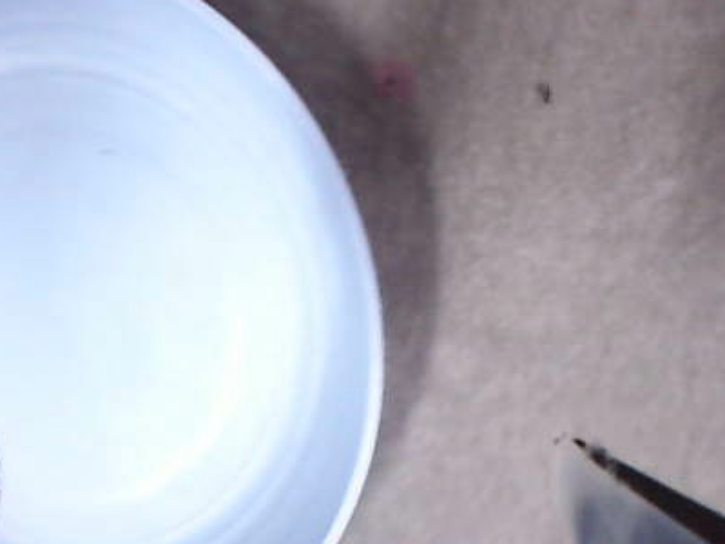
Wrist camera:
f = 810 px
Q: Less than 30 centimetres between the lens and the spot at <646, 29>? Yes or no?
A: yes
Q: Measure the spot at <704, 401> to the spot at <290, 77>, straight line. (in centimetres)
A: Straight line: 13.1 centimetres.
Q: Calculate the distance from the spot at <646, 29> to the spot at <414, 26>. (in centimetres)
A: ~5.4 centimetres
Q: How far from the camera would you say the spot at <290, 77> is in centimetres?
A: I'd say 21.6 centimetres.
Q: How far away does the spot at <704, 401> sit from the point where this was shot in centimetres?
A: The camera is 20.6 centimetres from the spot at <704, 401>.
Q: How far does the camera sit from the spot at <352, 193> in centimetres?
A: Estimated at 21.6 centimetres.
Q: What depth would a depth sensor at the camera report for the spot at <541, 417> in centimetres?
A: That's 21.4 centimetres.
